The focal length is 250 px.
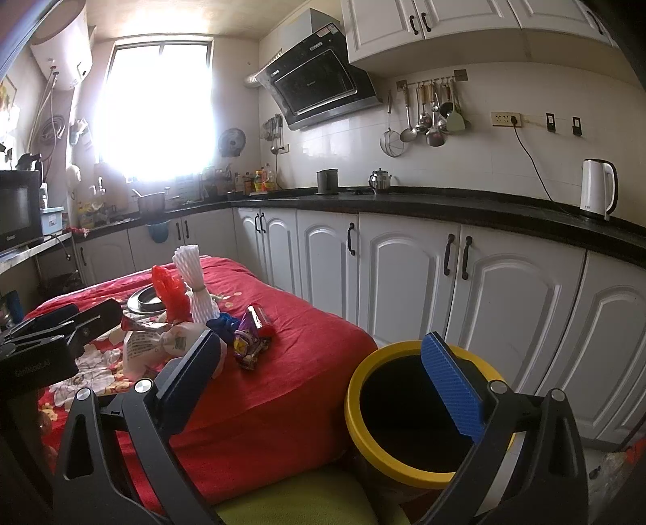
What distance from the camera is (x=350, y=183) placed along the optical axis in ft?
5.377

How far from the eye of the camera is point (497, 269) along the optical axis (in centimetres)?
56.8

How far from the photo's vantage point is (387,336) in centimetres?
96.2

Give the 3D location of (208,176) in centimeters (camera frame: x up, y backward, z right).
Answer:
(82.5, -202.3, -104.8)

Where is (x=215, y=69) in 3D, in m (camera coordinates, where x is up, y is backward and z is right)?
(2.087, -1.835, -1.122)

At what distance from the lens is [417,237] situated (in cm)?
75.8

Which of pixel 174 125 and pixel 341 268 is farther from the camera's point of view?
pixel 174 125

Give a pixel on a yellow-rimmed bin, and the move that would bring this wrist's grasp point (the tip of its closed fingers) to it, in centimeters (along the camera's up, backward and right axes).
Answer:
[404,404], offset (-23.7, -28.6, 16.4)

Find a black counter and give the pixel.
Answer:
(444, 202)

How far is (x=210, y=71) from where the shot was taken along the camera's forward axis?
180.2 cm

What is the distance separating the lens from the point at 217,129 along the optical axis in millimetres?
2046

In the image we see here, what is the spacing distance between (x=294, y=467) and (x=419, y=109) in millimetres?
1518

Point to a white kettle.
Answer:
(597, 190)

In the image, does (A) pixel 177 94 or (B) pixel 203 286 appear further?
(A) pixel 177 94

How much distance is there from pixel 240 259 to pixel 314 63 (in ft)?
5.116

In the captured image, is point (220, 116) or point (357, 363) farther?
point (220, 116)

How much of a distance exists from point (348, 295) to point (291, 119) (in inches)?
60.87

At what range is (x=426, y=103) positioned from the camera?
3.434 ft

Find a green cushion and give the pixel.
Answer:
(290, 500)

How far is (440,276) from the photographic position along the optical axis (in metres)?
0.724

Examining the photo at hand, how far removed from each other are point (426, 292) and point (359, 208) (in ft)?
1.267
